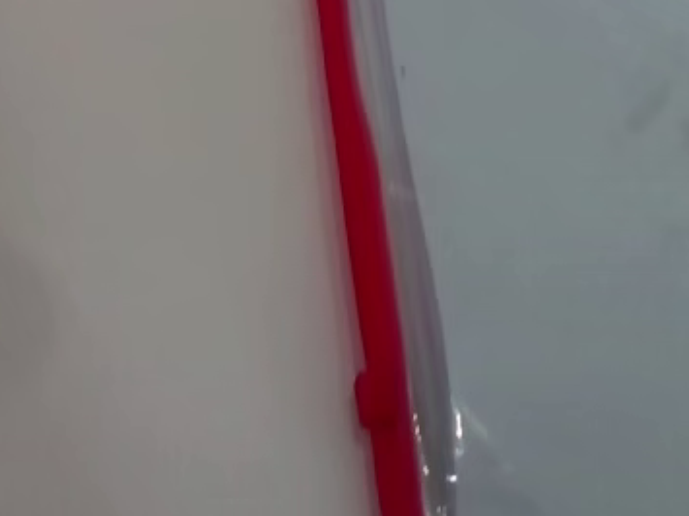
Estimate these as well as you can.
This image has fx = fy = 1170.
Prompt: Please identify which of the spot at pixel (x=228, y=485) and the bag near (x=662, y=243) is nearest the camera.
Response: The spot at pixel (x=228, y=485)

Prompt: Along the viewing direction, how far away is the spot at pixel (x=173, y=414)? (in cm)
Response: Around 21.6 cm

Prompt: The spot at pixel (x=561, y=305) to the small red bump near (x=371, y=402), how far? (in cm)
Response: Around 6.0 cm

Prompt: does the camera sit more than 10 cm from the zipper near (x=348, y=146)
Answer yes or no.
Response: Yes

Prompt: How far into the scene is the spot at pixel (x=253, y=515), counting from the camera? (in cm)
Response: Around 21.1 cm

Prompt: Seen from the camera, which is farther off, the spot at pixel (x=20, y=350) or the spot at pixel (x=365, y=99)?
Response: The spot at pixel (x=365, y=99)

